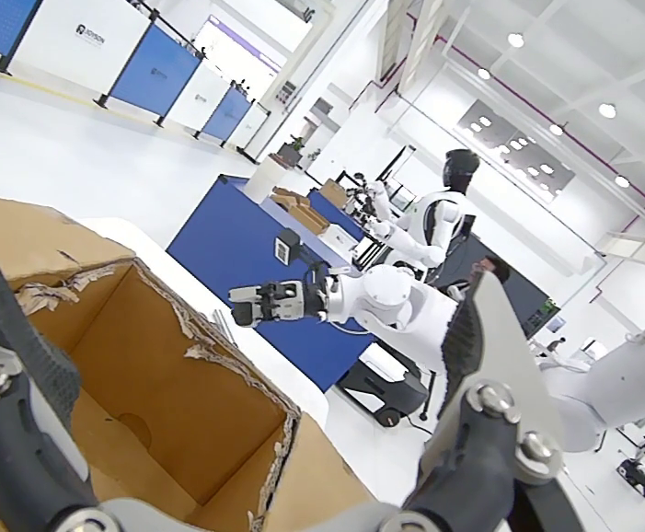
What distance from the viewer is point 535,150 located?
7.988 metres

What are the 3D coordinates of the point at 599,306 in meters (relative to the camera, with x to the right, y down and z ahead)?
(4.212, 0.608, 7.373)

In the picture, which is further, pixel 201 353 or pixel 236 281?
pixel 236 281

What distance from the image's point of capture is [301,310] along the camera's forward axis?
0.723 meters

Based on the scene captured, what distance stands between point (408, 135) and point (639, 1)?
3454mm

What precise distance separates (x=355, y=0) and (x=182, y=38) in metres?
2.352

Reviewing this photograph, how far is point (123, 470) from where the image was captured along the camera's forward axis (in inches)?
16.24

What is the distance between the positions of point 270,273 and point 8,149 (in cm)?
192.7

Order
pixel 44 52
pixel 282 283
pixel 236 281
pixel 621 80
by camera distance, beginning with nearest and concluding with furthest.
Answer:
pixel 282 283
pixel 236 281
pixel 44 52
pixel 621 80

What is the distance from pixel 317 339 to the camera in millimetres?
1271

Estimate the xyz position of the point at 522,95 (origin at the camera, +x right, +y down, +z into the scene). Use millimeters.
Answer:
(3379, -2907, 7946)

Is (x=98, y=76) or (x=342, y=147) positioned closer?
(x=98, y=76)

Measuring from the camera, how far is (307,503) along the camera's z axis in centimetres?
31.9

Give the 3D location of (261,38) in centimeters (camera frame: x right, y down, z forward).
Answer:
(-95.3, -367.3, 691.7)

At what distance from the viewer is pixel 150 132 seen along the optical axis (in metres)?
4.959

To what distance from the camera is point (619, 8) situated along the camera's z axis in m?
5.694

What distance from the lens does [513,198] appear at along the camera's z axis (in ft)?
25.091

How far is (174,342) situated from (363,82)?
8.172 metres

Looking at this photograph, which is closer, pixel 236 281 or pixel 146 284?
pixel 146 284

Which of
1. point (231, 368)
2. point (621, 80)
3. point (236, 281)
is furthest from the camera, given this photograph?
point (621, 80)

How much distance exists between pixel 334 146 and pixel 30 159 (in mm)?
6249

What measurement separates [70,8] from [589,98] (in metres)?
7.508

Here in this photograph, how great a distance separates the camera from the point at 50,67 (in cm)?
342.1
